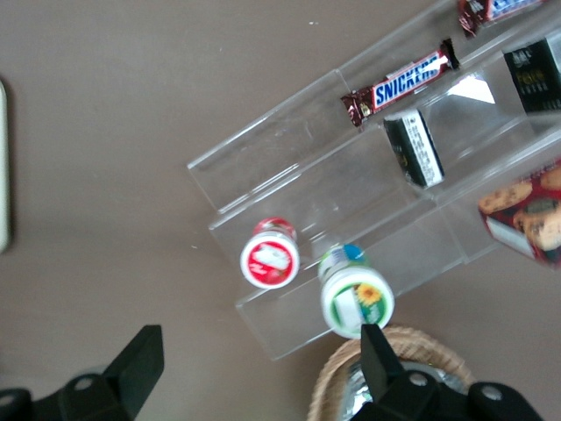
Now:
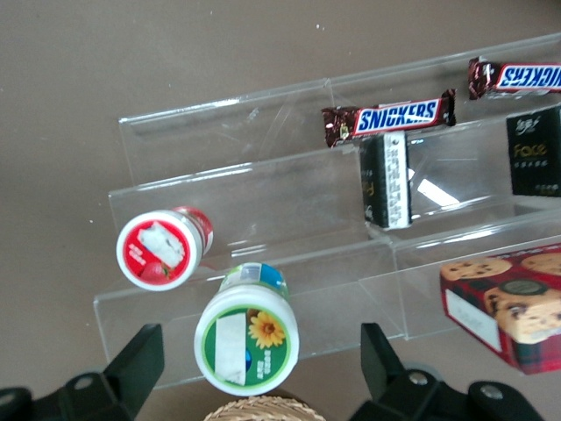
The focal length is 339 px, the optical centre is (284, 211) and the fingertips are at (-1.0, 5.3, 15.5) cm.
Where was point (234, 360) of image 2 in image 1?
[353, 318]
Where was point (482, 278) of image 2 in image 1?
[510, 207]
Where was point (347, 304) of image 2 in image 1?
[414, 251]
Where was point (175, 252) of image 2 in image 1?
[282, 259]
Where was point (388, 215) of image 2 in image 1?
[424, 177]
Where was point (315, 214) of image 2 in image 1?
[365, 188]
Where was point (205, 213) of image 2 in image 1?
[283, 217]
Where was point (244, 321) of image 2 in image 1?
[351, 294]
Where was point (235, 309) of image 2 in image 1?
[342, 288]
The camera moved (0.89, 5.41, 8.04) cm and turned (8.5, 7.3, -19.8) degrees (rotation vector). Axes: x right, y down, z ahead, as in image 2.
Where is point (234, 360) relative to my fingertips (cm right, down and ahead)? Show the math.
In image 1: (353, 318)
Lens distortion: small
With the camera's turn undone = (353, 318) rotated by (-8.5, -7.3, 19.8) degrees = (262, 385)
Shift in x = 262 − 234 = 28 px
Pixels from centre = 262 − 284 = -22 px
Depth = (focal length × move right − pixels from centre × move ahead) ÷ shift = (339 × 0.89 − (-22) × 8.04) ÷ 28 = (301.71 − (-176.88)) ÷ 28 = 478.59 ÷ 28 = 17.1 cm
Right of the camera = (x − centre x) × depth ÷ focal length = (234 − 284) × 17.1 ÷ 339 = -2.5 cm
Down from the camera = (y − centre y) × depth ÷ focal length = (360 − 211) × 17.1 ÷ 339 = 7.5 cm
Offset = (right, down, depth) − fingertips = (-2.5, 7.5, 17.1) − (-1.0, 5.3, 15.5) = (-1.5, 2.2, 1.6) cm
Between the fingers? no
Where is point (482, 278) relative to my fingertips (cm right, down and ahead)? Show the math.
In image 1: (510, 207)
Lens distortion: small
With the camera's turn undone = (510, 207) rotated by (-8.5, -7.3, 19.8) degrees = (438, 322)
Shift in x = 438 − 482 = -44 px
Pixels from centre = 438 − 284 = 154 px
Depth = (focal length × move right − pixels from centre × move ahead) ÷ shift = (339 × 0.89 − 154 × 8.04) ÷ (-44) = (301.71 − 1238.16) ÷ (-44) = -936.45 ÷ (-44) = 21.3 cm
Right of the camera ≈ 12.6 cm
Down from the camera ≈ 4.3 cm
Offset = (right, down, depth) − fingertips = (12.6, 4.3, 21.3) − (-1.0, 5.3, 15.5) = (13.6, -1.0, 5.8) cm
Between the fingers? no
